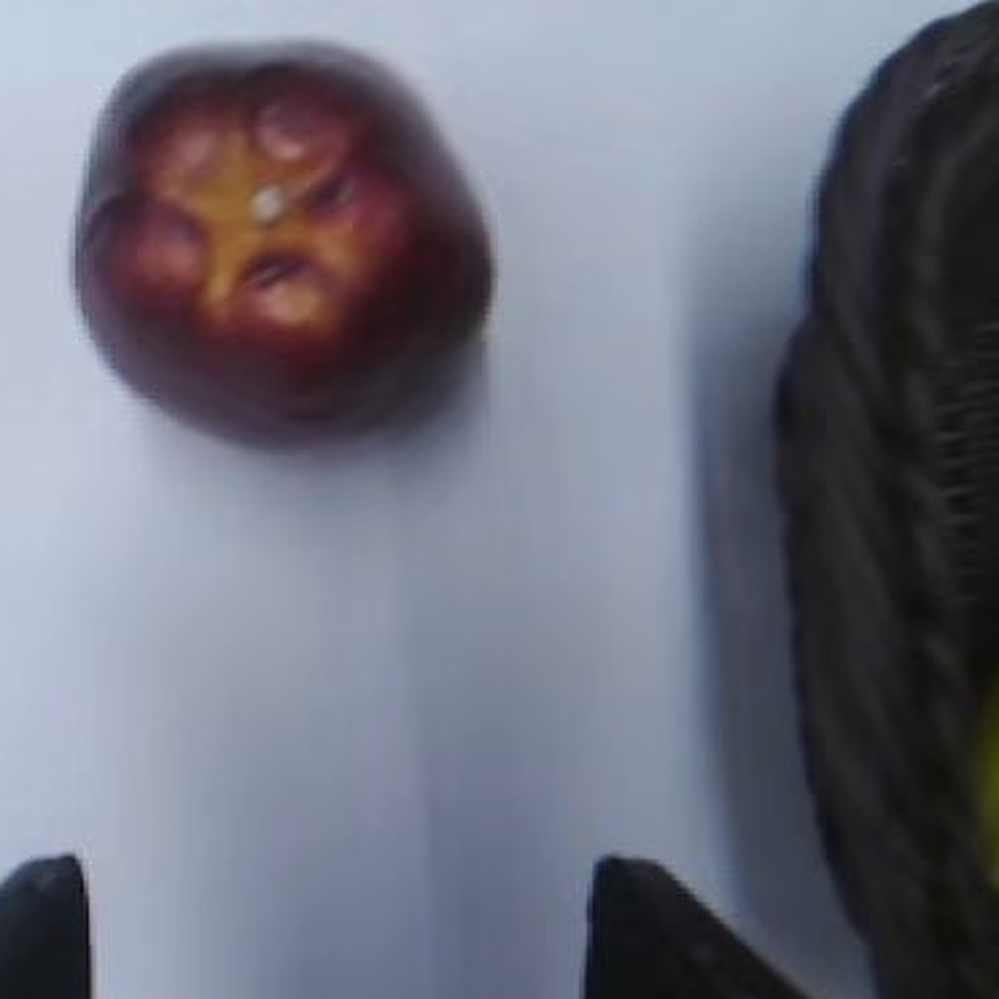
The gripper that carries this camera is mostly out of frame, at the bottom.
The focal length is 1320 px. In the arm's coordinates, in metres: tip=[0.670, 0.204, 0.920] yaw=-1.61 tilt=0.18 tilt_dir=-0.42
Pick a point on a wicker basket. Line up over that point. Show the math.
Wicker basket: at (976, 381)
Going straight down, the gripper lands at: (282, 622)
Offset right in the image ≈ 0.134 m
Offset up in the image ≈ 0.049 m
Image right, in the arm's axes = (cos(yaw), sin(yaw)) = (cos(-1.61), sin(-1.61)) = (-0.039, -0.999)
Image up, in the arm's axes = (-sin(yaw), cos(yaw)) = (0.999, -0.039)
Move = offset right · image right + offset up · image up = 0.134 · (-0.039, -0.999) + 0.049 · (0.999, -0.039) = (0.044, -0.136) m
Target = tip + move = (0.670, 0.204) + (0.044, -0.136) = (0.714, 0.068) m
Distance to move = √(0.044² + (-0.136)²) = 0.143 m
Lined up to begin with (within 0.02 m)? 0.143 ≥ 0.02, so no
